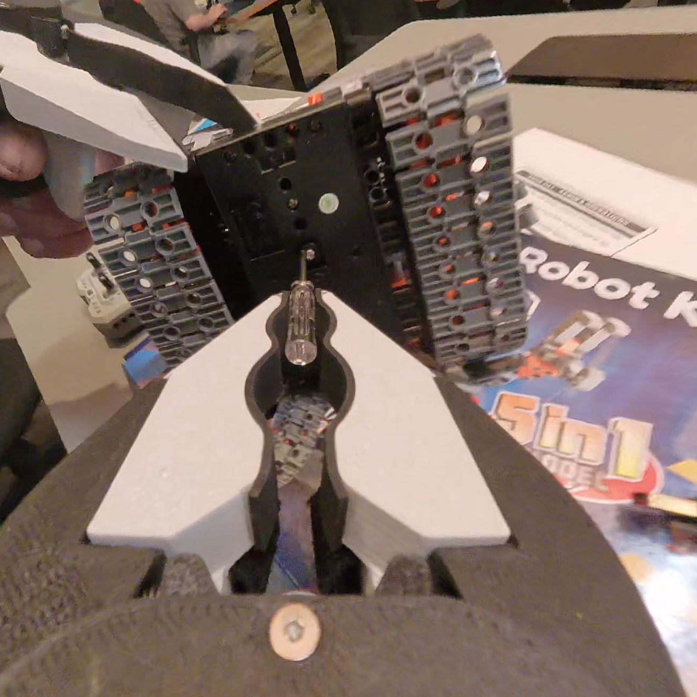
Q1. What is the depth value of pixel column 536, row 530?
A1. 2.7 inches

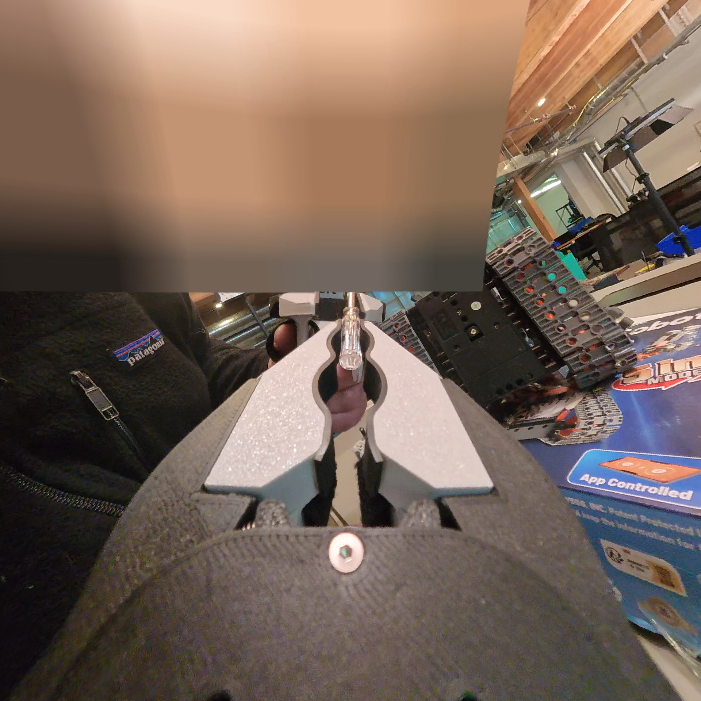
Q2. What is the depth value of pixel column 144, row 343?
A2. 11.9 inches

